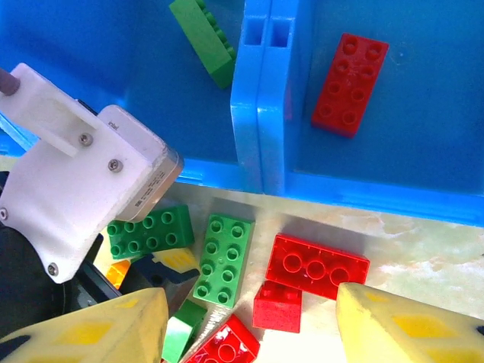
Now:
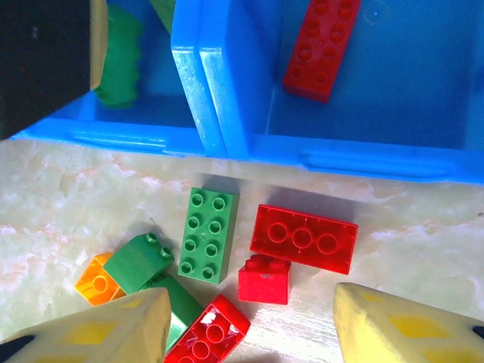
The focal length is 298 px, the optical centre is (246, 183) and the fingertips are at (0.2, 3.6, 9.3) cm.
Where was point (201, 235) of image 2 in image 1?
[218, 260]
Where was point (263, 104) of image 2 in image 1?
[297, 142]
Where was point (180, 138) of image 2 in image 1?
[216, 173]
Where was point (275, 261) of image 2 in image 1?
[289, 291]
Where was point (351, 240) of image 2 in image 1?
[363, 274]
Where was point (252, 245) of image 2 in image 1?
[268, 273]
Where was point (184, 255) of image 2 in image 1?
[200, 278]
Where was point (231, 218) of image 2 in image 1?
[247, 246]
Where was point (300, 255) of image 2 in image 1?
[313, 286]
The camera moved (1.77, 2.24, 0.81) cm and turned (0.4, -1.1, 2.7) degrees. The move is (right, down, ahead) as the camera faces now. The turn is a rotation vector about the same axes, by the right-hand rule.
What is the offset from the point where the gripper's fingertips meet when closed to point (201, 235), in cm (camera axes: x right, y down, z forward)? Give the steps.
Match in image 1: (218, 260)
Lens distortion: small
Corrected for the turn = (218, 260) rotated by (-0.4, 1.1, -2.7) degrees = (227, 263)
Shift in y = 263 - 235 = 28 px
Pixels from centre = 263 - 183 = 80 px
Depth = (focal length * move down - pixels from centre * move ahead) / shift = (298 * 2.24 - 80 * 0.81) / 28 = (667.52 - 64.8) / 28 = 602.72 / 28 = 21.5 cm
Right of the camera = (x - centre x) * depth / focal length = (201 - 246) * 21.5 / 298 = -3.2 cm
Down from the camera = (y - centre y) * depth / focal length = (235 - 183) * 21.5 / 298 = 3.8 cm
From the fingertips = (right, down, depth) - fingertips = (-3.2, 3.8, 21.5) - (0.2, 3.6, 9.3) = (-3.4, 0.2, 12.2) cm
Is that point where the fingertips would close? no
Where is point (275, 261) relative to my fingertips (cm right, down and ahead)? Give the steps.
Match in image 1: (289, 291)
Lens distortion: small
Corrected for the turn = (289, 291) rotated by (-0.4, 1.1, -2.7) degrees = (300, 291)
Shift in y = 291 - 261 = 30 px
Pixels from centre = 291 - 183 = 108 px
Depth = (focal length * move down - pixels from centre * move ahead) / shift = (298 * 2.24 - 108 * 0.81) / 30 = (667.52 - 87.48) / 30 = 580.04 / 30 = 19.3 cm
Right of the camera = (x - centre x) * depth / focal length = (275 - 246) * 19.3 / 298 = 1.9 cm
Down from the camera = (y - centre y) * depth / focal length = (261 - 183) * 19.3 / 298 = 5.1 cm
From the fingertips = (right, down, depth) - fingertips = (1.9, 5.1, 19.3) - (0.2, 3.6, 9.3) = (1.7, 1.5, 10.0) cm
Is that point where the fingertips would close? no
